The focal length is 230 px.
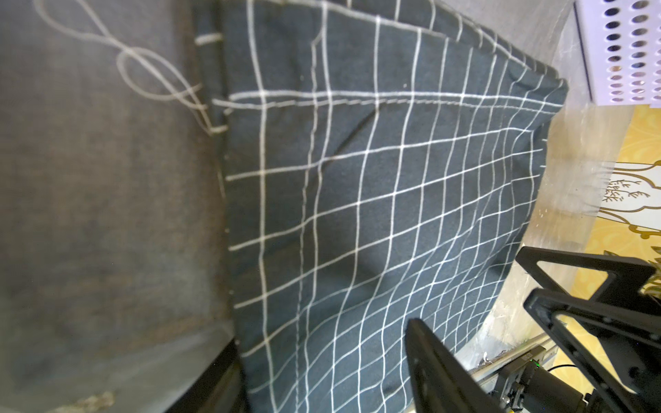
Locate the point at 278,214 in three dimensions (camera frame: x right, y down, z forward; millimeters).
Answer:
(-15, 4, 62)

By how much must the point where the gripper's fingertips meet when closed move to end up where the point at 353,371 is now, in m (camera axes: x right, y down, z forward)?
(0.011, 0.034, 0.027)

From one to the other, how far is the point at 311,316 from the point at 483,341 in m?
0.270

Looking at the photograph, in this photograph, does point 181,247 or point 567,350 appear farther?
point 567,350

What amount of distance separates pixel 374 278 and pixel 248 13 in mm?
88

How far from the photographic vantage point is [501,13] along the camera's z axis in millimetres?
117

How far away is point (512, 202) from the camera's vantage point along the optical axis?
0.153 m

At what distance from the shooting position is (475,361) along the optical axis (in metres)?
0.258

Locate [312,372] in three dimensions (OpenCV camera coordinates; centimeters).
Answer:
(-0.9, 6.9, 9.8)

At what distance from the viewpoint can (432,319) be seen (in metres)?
0.160

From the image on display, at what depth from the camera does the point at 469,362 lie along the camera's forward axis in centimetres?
24.7

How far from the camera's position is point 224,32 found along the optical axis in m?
0.047

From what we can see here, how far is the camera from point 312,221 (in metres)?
0.069

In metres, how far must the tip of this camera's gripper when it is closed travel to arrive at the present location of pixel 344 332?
0.012

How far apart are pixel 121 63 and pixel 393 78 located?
6.7 cm

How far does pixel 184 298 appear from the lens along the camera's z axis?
68 millimetres

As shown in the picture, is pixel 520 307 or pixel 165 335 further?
pixel 520 307

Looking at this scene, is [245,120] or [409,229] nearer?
[245,120]

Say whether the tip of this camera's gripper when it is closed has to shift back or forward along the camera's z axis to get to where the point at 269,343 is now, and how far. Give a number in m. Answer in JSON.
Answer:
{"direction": "back", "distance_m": 0.024}

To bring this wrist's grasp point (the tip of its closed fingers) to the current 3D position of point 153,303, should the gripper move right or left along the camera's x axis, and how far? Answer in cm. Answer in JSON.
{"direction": "left", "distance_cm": 5.0}

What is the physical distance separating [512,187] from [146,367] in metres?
0.199

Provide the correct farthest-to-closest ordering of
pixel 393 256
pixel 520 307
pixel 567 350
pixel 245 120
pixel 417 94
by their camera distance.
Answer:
pixel 520 307, pixel 567 350, pixel 393 256, pixel 417 94, pixel 245 120

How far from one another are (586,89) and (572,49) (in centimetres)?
8.8

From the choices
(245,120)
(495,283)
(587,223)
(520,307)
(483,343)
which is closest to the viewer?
(245,120)

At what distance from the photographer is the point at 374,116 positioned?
6.9cm

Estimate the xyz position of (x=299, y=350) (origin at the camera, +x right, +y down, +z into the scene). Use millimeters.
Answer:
(-12, 52, 85)
